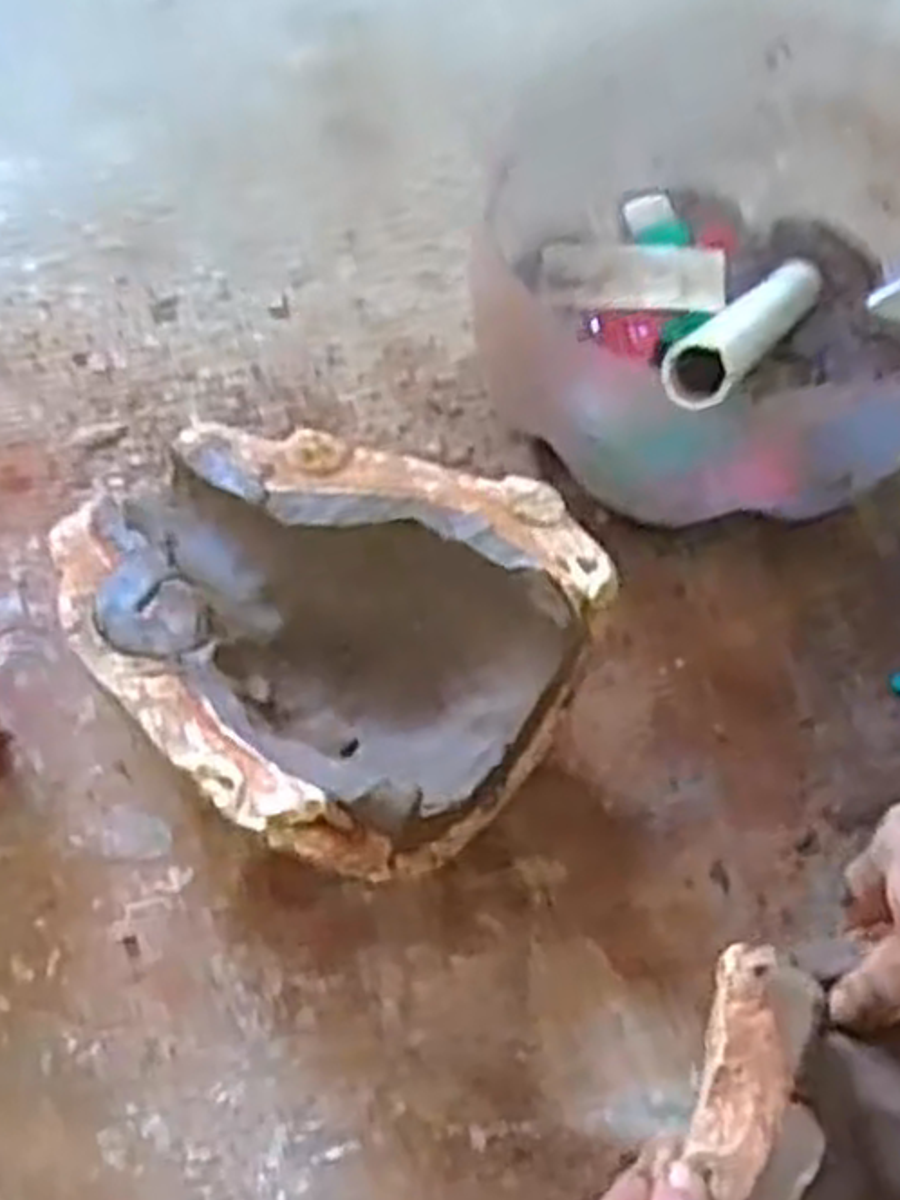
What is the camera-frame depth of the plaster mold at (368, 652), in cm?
59.3
